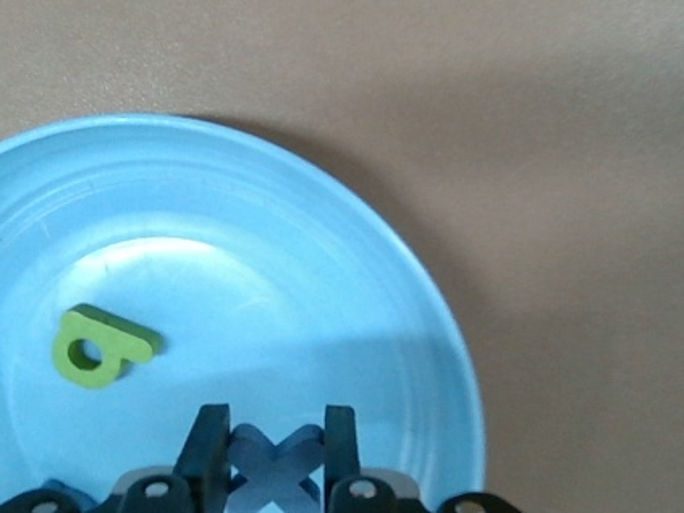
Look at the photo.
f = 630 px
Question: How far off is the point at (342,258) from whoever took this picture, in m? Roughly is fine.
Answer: 0.19

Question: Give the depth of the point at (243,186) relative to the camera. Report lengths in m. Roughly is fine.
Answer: 0.19

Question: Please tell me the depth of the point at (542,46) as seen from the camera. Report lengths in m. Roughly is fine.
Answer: 0.18

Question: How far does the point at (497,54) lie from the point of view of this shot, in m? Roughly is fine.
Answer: 0.19

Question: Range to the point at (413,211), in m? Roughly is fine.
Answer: 0.20

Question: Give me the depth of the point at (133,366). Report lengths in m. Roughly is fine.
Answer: 0.21

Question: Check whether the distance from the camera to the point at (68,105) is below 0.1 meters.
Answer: no

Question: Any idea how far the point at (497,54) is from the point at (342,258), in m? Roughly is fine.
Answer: 0.08

